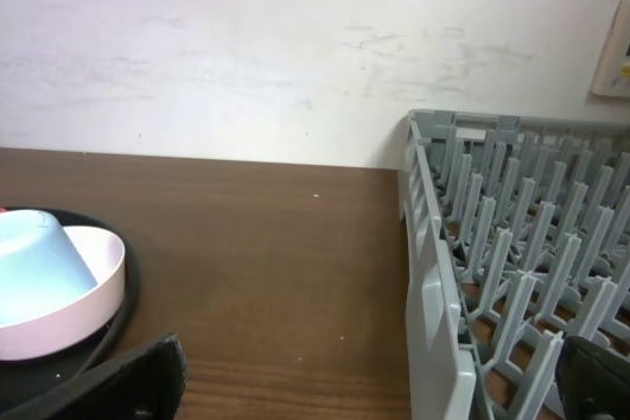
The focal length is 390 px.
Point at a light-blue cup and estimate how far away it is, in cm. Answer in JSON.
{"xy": [40, 277], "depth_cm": 26.5}
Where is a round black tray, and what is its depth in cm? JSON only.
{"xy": [25, 379], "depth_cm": 26.6}
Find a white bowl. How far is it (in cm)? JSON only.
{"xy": [32, 338], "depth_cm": 26.0}
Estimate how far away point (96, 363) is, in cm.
27.4
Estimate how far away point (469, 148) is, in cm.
57.7
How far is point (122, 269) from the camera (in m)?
0.323
